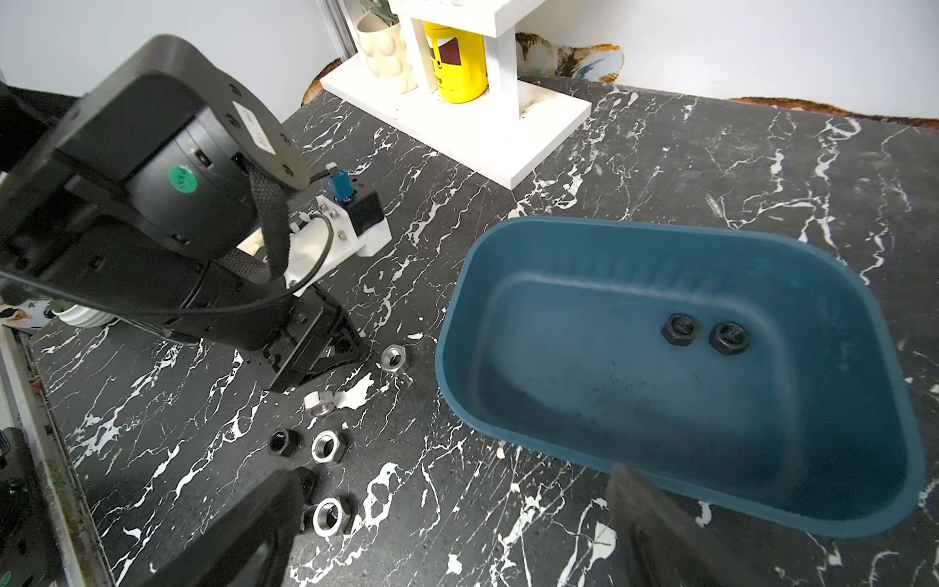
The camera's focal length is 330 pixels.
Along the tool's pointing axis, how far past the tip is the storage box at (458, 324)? The approach depth from the fingertips to the storage box at (458, 324) is about 15.1 cm.
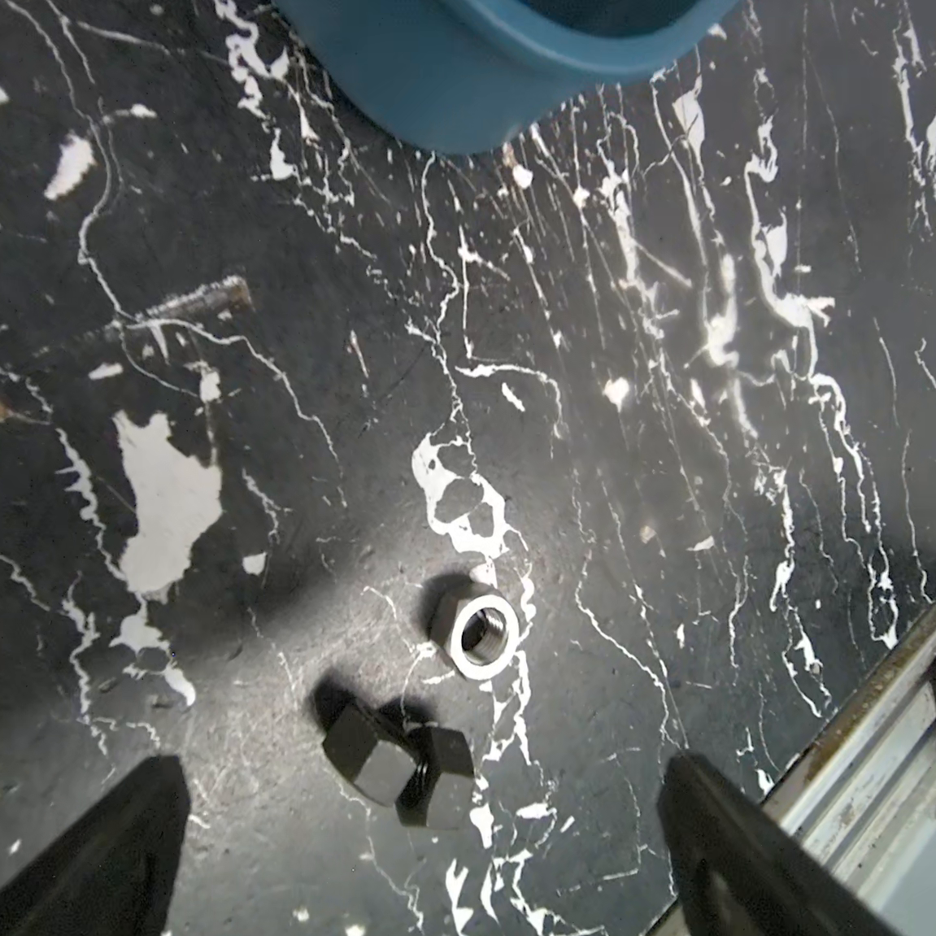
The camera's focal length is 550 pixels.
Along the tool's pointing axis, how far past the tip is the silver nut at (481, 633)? The approach depth from the fingertips to the silver nut at (481, 633) is about 7.0 cm.
